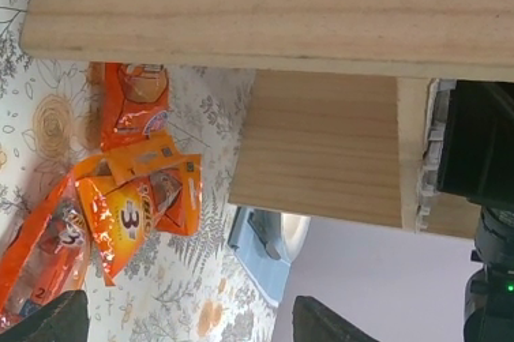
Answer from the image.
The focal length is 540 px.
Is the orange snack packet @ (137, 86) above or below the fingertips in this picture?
above
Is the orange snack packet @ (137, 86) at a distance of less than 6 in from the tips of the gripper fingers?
no
